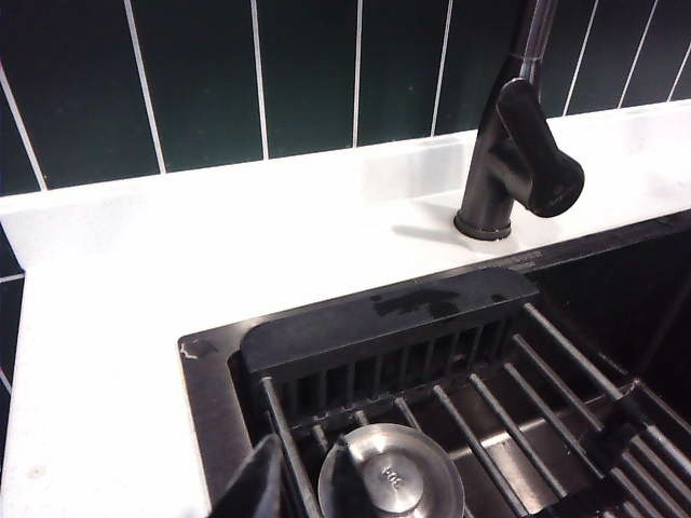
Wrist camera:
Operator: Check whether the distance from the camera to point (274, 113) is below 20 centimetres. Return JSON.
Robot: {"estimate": false}
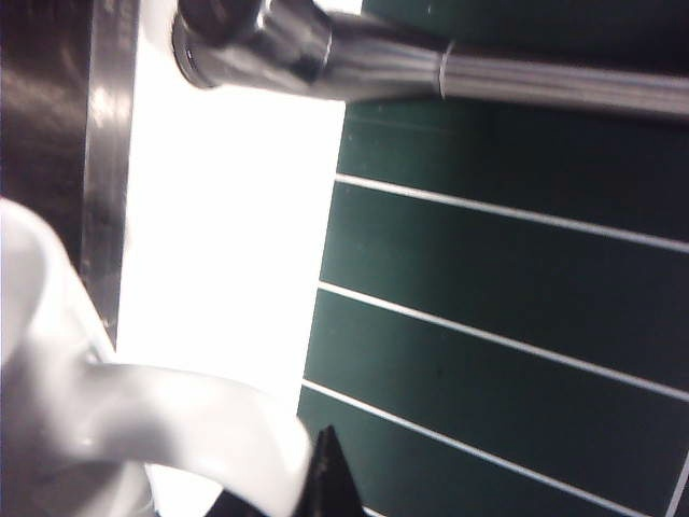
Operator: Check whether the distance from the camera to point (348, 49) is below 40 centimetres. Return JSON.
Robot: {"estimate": true}
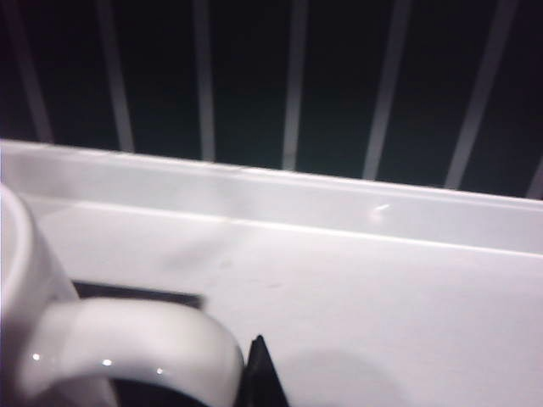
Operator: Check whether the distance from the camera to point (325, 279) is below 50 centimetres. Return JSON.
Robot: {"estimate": true}
